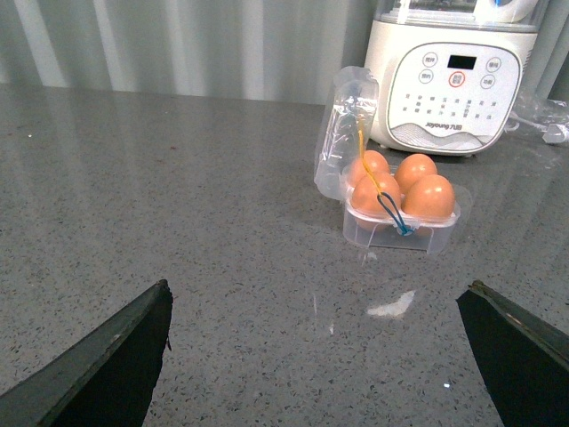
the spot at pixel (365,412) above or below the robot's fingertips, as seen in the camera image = below
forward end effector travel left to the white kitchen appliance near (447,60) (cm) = 39.6
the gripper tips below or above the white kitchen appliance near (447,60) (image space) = below
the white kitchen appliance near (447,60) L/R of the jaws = right
